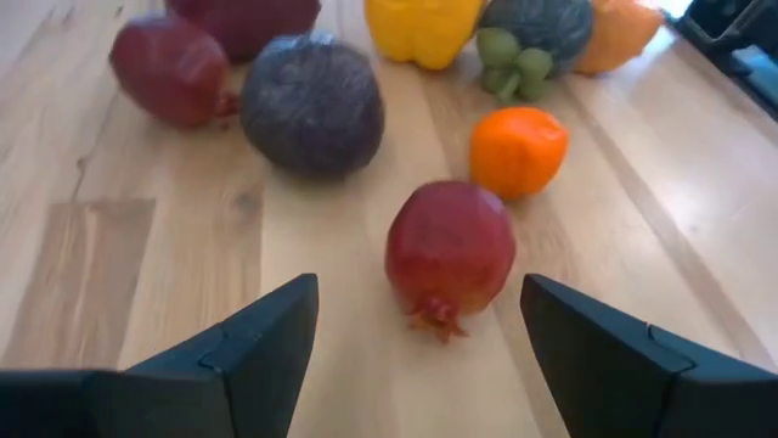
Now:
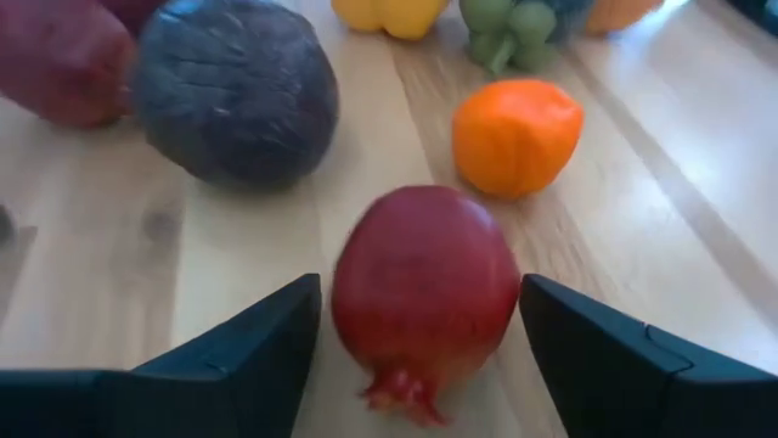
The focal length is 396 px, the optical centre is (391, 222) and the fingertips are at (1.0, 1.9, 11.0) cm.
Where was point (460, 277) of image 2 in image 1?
[477, 243]
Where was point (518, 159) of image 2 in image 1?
[519, 169]
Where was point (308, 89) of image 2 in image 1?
[367, 108]
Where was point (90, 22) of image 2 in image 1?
[203, 52]
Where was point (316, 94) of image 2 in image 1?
[372, 112]
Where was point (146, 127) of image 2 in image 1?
[246, 130]
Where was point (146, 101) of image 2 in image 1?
[255, 111]
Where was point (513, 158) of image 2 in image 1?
[515, 167]
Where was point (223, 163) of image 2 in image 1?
[306, 159]
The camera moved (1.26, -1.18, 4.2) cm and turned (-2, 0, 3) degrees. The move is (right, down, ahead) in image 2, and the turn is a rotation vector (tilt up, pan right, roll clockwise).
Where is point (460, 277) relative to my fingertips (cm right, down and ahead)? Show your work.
Match in image 1: (477, 243)
Lens distortion: small
Without the rotation = (477, 243) rotated by (2, 0, -3) degrees = (478, 225)
Parallax in y = 225 − 277 = -52 px
Pixels from centre = 225 − 222 = 3 px
Depth = (focal length × move down − pixels from centre × move ahead) / parallax = (396 × (-1.18) − 3 × 4.2) / (-52) = (-467.28 − 12.6) / (-52) = -479.88 / (-52) = 9.2 cm
Right of the camera = (x − centre x) × depth / focal length = (460 − 391) × 9.2 / 396 = 1.6 cm
Down from the camera = (y − centre y) × depth / focal length = (277 − 222) × 9.2 / 396 = 1.3 cm
Offset = (right, down, depth) − fingertips = (1.6, 1.3, 9.2) − (1.0, 1.9, 11.0) = (0.6, -0.6, -1.8) cm
Between the fingers? maybe
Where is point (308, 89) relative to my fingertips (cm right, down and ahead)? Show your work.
Match in image 1: (367, 108)
Lens distortion: small
Without the rotation = (367, 108) rotated by (2, 0, -3) degrees = (360, 94)
Parallax in x = 360 − 308 = 52 px
Pixels from centre = 360 − 391 = -31 px
Depth = (focal length × move right − pixels from centre × move ahead) / parallax = (396 × 1.26 − (-31) × 4.2) / 52 = (498.96 − (-130.2)) / 52 = 629.16 / 52 = 12.1 cm
Right of the camera = (x − centre x) × depth / focal length = (308 − 391) × 12.1 / 396 = -2.5 cm
Down from the camera = (y − centre y) × depth / focal length = (89 − 222) × 12.1 / 396 = -4.1 cm
Offset = (right, down, depth) − fingertips = (-2.5, -4.1, 12.1) − (1.0, 1.9, 11.0) = (-3.5, -6.0, 1.1) cm
Between the fingers? no
